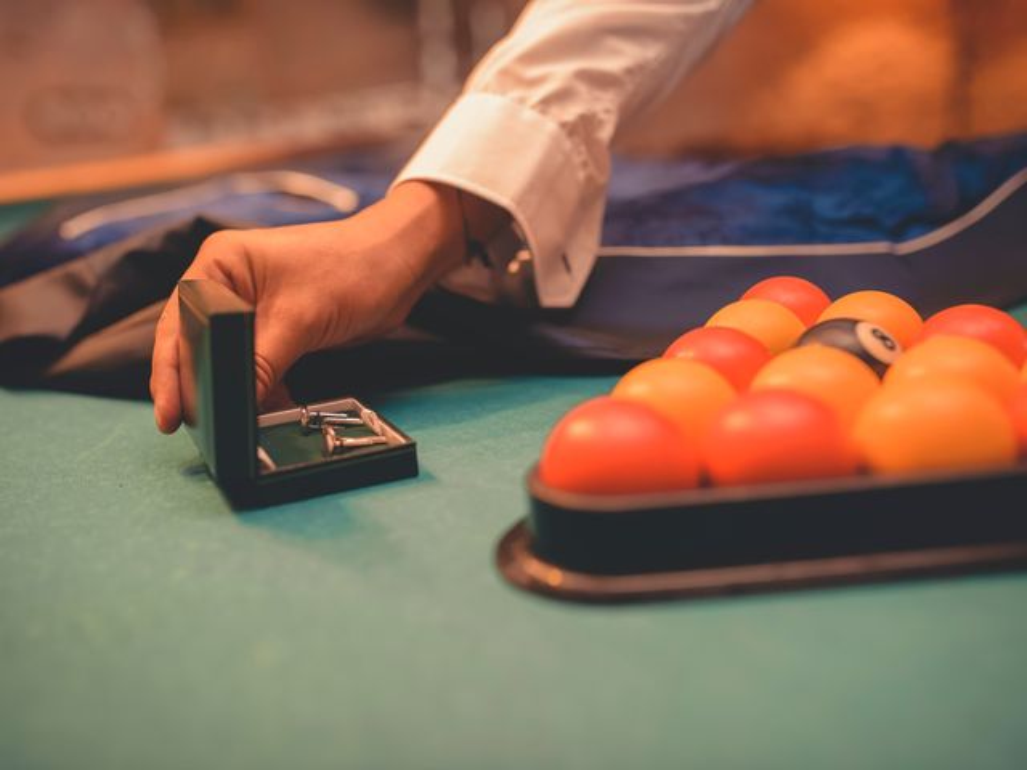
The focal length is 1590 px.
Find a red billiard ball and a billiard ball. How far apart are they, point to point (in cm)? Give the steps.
Red billiard ball: pixel (618, 451), depth ≈ 54.3 cm
Billiard ball: pixel (934, 427), depth ≈ 54.7 cm
Difference across the image ≈ 10.9 cm
Depth difference = 54.7 − 54.3 = 0.4 cm
Straight-line distance = √(difference across the image² + depth difference²) = √(10.9² + 0.4²) = 10.9 cm
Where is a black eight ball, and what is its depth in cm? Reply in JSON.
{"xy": [856, 340], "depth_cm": 64.8}
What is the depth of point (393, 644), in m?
0.54
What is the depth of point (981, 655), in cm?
51.0
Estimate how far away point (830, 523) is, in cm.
53.9
